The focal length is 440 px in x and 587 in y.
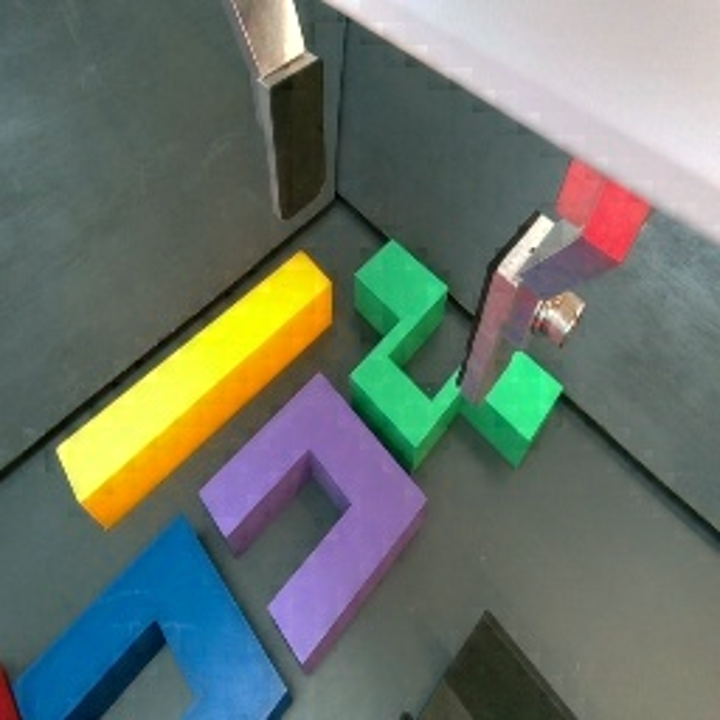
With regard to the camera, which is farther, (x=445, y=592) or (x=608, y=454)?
(x=608, y=454)

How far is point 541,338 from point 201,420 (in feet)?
0.839

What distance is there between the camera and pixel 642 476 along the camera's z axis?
305 mm

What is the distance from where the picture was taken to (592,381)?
1.042 ft

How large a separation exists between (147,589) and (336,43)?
380 millimetres

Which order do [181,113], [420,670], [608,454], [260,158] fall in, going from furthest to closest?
[260,158], [181,113], [608,454], [420,670]

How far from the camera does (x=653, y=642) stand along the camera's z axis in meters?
0.258

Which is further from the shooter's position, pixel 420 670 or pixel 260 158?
pixel 260 158

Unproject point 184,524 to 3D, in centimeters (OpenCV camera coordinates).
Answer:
(-9.9, 7.2, 26.0)

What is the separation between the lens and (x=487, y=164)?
356 mm

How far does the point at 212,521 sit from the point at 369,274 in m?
0.180

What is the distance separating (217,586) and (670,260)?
1.071ft

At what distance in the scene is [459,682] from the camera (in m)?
0.238

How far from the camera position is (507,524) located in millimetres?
291

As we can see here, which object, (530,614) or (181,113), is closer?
(530,614)

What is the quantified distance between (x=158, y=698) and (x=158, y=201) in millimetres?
259

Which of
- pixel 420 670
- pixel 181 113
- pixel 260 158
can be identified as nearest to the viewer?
pixel 420 670

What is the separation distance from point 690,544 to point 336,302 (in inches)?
11.13

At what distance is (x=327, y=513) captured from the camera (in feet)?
0.966

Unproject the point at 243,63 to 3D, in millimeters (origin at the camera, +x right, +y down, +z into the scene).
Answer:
(-92, -191, 371)

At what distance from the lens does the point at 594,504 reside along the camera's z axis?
0.297 metres

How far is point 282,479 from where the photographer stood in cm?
27.6

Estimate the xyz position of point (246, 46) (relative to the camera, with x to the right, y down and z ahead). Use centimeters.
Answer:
(-3.4, -7.7, 14.1)
